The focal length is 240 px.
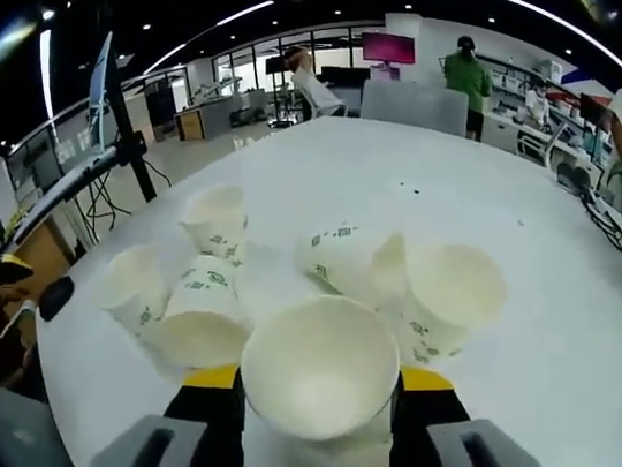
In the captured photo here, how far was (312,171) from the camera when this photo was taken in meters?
0.48

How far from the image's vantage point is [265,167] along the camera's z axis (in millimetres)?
517

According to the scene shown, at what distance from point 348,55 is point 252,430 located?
5.28m

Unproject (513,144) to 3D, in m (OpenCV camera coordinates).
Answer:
(1.940, -0.911, 1.607)

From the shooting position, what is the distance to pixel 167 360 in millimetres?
175

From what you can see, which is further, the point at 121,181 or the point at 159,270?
the point at 121,181

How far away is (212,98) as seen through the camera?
4.19 meters

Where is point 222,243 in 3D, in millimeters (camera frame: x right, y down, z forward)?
(-85, 9, 223)

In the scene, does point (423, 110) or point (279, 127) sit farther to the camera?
point (279, 127)

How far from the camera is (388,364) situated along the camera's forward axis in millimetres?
84

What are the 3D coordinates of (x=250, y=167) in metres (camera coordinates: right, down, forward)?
(-0.139, -0.152, 0.529)

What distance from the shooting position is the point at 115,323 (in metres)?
0.21

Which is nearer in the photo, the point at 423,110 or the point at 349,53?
the point at 423,110

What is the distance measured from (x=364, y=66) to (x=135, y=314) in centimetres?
507.7

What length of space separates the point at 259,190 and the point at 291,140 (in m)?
0.34

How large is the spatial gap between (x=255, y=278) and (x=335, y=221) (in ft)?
0.45

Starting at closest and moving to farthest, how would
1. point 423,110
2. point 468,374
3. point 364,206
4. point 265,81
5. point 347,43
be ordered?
point 468,374 < point 364,206 < point 423,110 < point 347,43 < point 265,81

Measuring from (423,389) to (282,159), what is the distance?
54.2cm

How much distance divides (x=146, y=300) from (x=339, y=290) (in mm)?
162

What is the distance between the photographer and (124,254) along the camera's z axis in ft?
0.59

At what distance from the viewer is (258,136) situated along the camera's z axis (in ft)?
12.26

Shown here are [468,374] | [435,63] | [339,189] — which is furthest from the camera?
[435,63]

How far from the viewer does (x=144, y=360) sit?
0.565 feet
